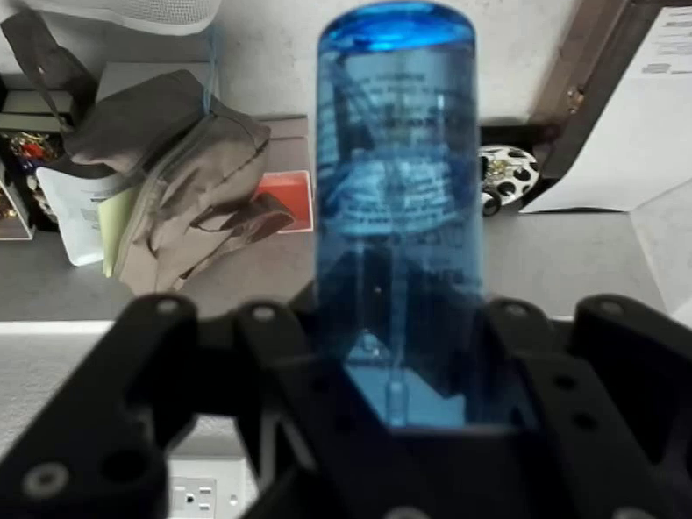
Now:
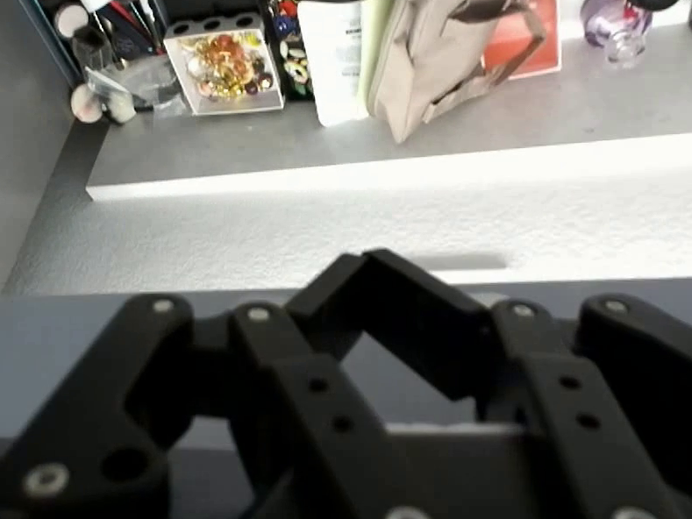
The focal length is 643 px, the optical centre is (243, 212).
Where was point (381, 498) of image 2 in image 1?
on the gripper
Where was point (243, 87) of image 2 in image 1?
out of view
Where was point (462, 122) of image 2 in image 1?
[217, 279]
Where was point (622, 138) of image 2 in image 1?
hidden
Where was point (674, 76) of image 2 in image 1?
hidden
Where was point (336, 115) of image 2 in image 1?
[88, 258]
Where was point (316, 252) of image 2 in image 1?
hidden
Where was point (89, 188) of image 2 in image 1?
out of view
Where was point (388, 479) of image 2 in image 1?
on the gripper
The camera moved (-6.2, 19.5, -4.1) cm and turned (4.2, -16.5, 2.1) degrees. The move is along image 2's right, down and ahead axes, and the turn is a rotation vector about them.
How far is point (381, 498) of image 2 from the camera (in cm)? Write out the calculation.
Same point in image 1: it moves with the camera, so can't triangulate
Depth: about 7.3 cm
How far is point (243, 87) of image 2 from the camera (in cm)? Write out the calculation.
Same point in image 1: out of view, so can't triangulate
Depth: about 70.3 cm
